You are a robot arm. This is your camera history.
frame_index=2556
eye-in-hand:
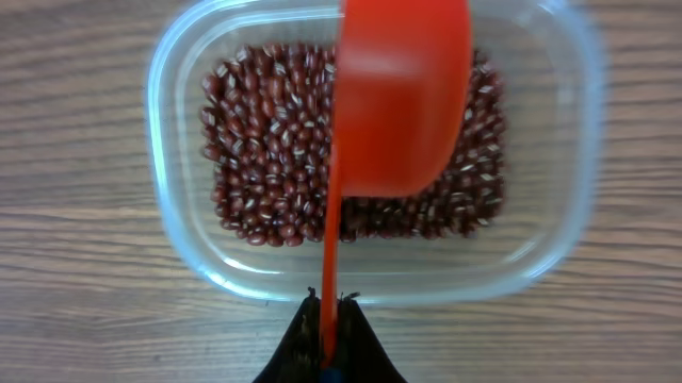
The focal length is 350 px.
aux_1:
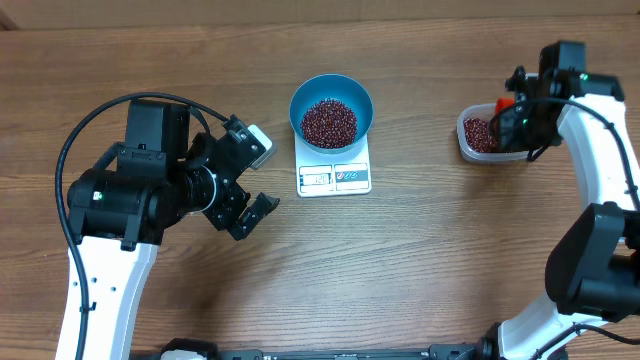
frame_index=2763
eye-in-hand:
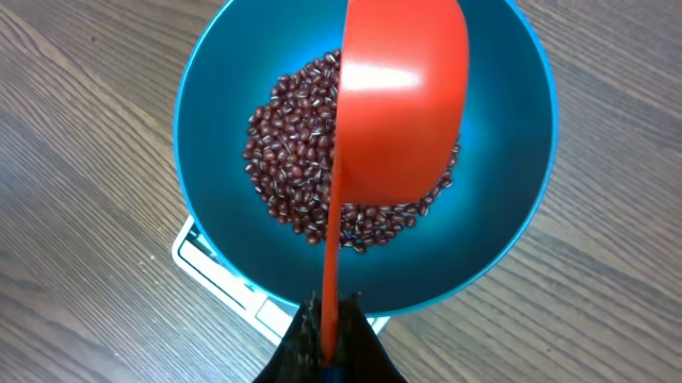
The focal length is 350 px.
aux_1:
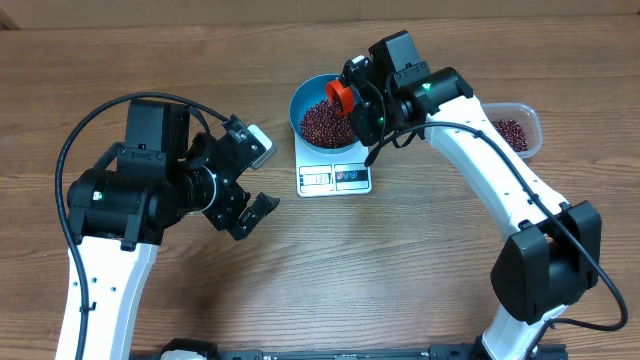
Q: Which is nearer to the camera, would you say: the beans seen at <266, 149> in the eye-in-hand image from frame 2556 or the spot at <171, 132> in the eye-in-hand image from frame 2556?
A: Pretty sure it's the beans seen at <266, 149> in the eye-in-hand image from frame 2556.
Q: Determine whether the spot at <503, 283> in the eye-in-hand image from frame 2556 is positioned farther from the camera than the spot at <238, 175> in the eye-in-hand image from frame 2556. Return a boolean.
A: True
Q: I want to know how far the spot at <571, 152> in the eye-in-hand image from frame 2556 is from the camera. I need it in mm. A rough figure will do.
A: It's roughly 192 millimeters from the lens.
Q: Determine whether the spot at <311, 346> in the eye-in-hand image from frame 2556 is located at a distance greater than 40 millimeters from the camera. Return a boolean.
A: True
